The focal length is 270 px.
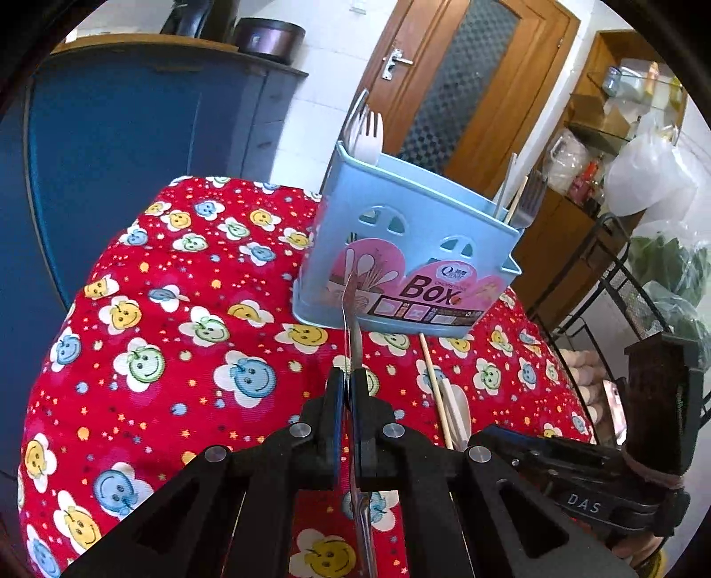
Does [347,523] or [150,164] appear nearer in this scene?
[347,523]

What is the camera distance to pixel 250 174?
1073mm

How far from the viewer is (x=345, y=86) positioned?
3.302 ft

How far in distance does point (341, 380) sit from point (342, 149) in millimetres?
135

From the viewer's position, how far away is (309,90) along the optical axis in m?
1.029

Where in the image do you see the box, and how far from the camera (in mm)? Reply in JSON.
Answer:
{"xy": [400, 248], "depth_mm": 181}

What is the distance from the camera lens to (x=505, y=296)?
0.399 meters

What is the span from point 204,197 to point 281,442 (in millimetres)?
352

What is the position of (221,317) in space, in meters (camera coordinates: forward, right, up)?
(0.200, -0.101, -0.010)

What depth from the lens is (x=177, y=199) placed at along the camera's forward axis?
0.292 m

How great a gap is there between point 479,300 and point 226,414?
0.228 metres

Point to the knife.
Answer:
[353, 329]

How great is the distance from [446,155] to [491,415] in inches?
52.27

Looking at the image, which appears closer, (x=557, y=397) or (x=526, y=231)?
(x=557, y=397)

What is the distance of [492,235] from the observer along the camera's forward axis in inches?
7.08

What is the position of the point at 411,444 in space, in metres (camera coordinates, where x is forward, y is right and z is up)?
(0.071, 0.018, -0.041)

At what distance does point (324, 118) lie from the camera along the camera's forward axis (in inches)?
44.50

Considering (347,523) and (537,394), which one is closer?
(347,523)

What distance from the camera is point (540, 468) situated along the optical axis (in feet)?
0.342
